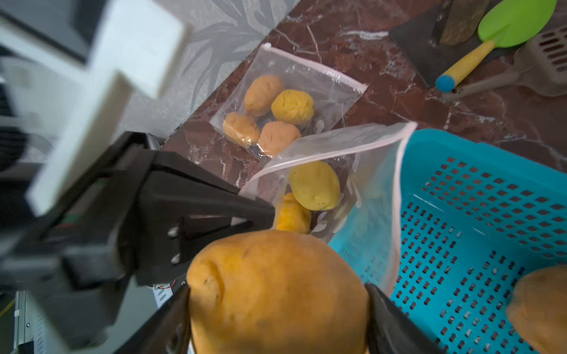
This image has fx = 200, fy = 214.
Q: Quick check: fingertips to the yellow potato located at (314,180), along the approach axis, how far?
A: Something like 0.173 m.
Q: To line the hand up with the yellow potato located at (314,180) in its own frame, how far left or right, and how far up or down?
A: It's 0.047 m to the right and 0.032 m down.
